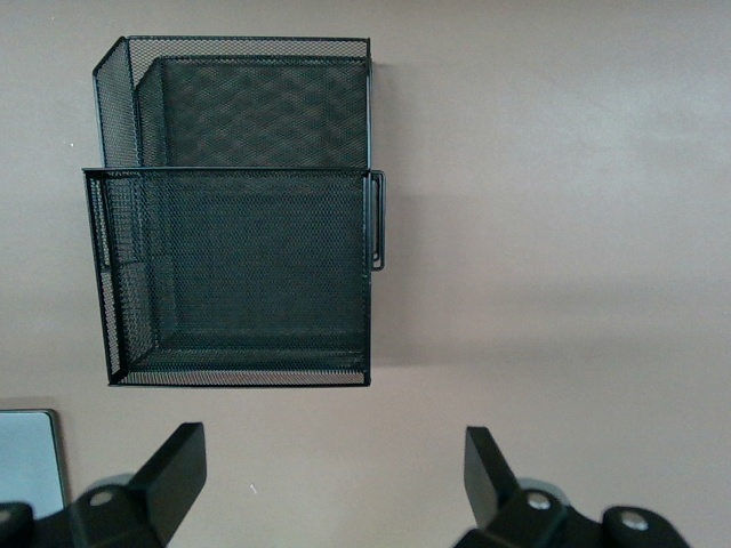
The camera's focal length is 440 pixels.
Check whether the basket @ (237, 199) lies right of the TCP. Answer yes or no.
No
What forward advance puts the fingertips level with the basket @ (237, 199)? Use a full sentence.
The fingertips would come level with the basket @ (237, 199) after a forward move of 37.4 cm.
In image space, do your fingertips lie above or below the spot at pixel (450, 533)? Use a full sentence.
In the picture, the fingertips are above the spot at pixel (450, 533).
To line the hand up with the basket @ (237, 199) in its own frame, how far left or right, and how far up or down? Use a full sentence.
The alignment correction needed for the basket @ (237, 199) in the gripper's own frame is 14.1 cm left and 10.8 cm up.
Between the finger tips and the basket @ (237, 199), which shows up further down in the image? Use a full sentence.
In the image, the finger tips appear further down.
